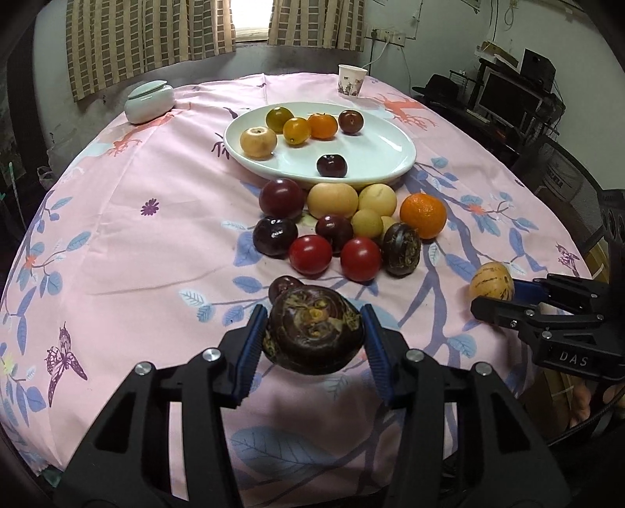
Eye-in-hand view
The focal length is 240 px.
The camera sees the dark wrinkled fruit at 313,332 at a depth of 0.098 meters.
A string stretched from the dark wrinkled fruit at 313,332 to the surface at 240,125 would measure 0.311 meters.
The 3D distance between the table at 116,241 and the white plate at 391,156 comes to 0.357 meters.
